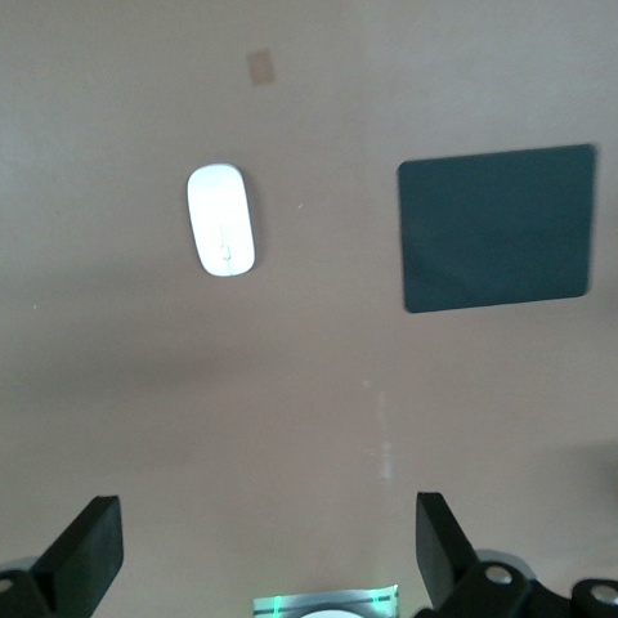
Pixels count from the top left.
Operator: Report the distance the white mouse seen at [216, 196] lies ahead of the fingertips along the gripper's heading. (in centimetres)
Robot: approx. 35.2 centimetres
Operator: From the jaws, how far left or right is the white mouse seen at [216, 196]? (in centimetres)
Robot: 7.7 centimetres left
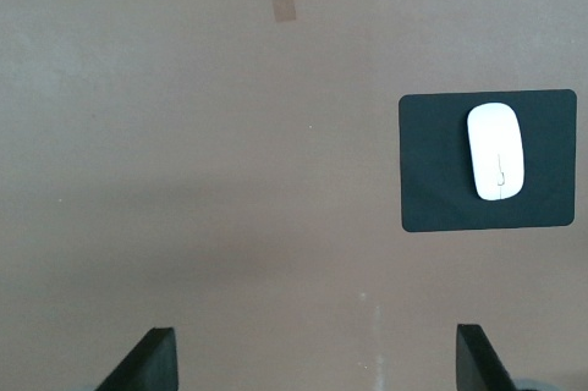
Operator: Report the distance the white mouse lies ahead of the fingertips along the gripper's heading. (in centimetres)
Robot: approx. 37.8 centimetres
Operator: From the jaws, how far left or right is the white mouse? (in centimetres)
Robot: 17.3 centimetres right
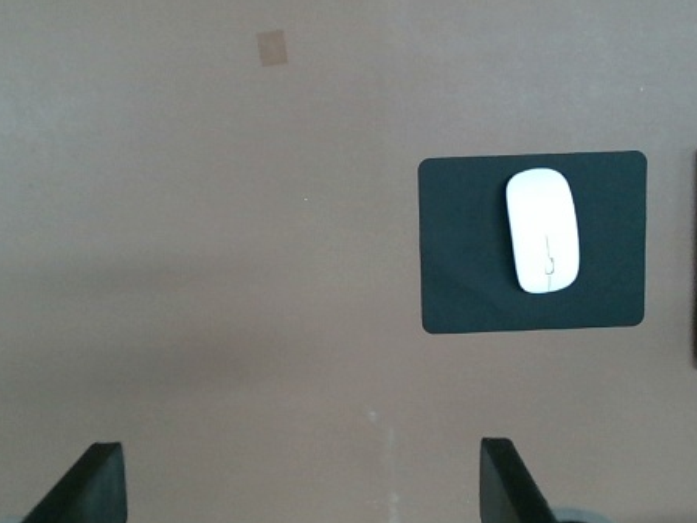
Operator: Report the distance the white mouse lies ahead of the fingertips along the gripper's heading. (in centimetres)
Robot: approx. 37.2 centimetres
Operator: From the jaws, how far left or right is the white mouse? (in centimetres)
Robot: 18.4 centimetres right
